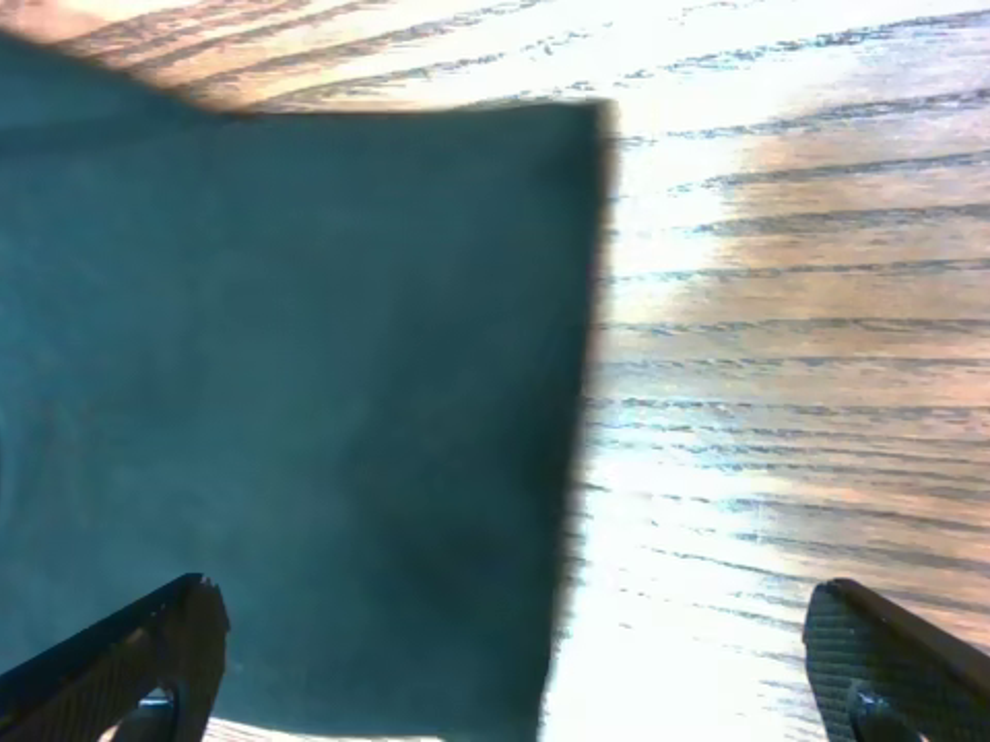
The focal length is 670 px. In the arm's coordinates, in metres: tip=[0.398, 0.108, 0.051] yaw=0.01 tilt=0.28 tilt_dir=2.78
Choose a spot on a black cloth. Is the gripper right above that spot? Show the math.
Black cloth: pixel (223, 326)
Spot straight below the gripper: (582, 443)
Offset right in the image ≈ -0.090 m
Offset up in the image ≈ 0.020 m
Image right, in the arm's axes = (cos(yaw), sin(yaw)) = (cos(0.01), sin(0.01)) = (1.000, 0.010)
Image up, in the arm's axes = (-sin(yaw), cos(yaw)) = (-0.010, 1.000)
Move = offset right × image right + offset up × image up = -0.090 × (1.000, 0.010) + 0.020 × (-0.010, 1.000) = (-0.090, 0.019) m
Target = tip + move = (0.398, 0.108) + (-0.090, 0.019) = (0.308, 0.127) m
Distance to move = √((-0.090)² + 0.019²) = 0.092 m
Lined up (within 0.02 m)? 0.092 ≥ 0.02, so no
